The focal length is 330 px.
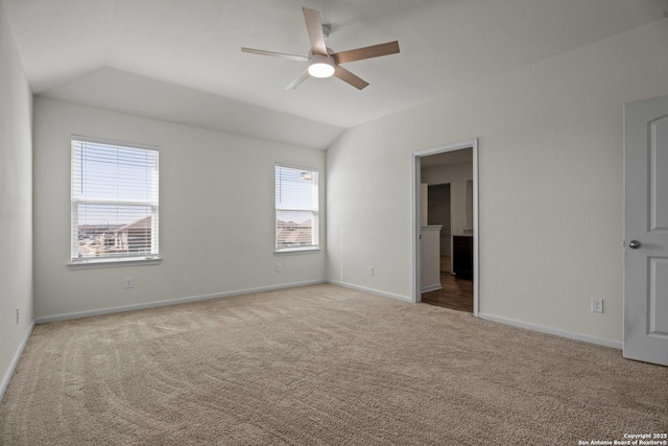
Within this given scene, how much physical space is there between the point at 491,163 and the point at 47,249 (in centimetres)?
500

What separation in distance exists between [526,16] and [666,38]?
3.67 feet

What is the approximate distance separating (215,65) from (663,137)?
3.95 metres

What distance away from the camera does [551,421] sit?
184 centimetres

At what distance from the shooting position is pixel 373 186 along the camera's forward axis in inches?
205

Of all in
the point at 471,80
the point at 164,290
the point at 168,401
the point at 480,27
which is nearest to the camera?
the point at 168,401

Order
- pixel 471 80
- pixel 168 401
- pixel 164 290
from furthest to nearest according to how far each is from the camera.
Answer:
pixel 164 290, pixel 471 80, pixel 168 401

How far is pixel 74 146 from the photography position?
3844 millimetres

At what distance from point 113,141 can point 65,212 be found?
0.99 m

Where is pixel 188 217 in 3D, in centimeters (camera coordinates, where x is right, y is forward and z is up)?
(-202, 464, 7)

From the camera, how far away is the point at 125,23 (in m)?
2.72

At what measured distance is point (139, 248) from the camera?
14.1 ft

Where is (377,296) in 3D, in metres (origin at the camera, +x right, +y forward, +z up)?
(0.65, 5.01, -1.09)

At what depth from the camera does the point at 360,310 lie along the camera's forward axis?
4176 mm

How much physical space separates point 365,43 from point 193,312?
356 centimetres

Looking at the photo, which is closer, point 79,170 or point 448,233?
point 79,170

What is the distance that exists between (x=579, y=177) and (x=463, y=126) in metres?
1.36

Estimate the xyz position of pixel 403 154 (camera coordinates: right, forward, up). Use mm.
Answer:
(978, 4719, 971)

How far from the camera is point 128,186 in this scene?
4227 millimetres

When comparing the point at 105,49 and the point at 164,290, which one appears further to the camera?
the point at 164,290

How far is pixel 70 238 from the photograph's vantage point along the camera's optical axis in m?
3.81

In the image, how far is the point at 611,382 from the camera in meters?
2.28
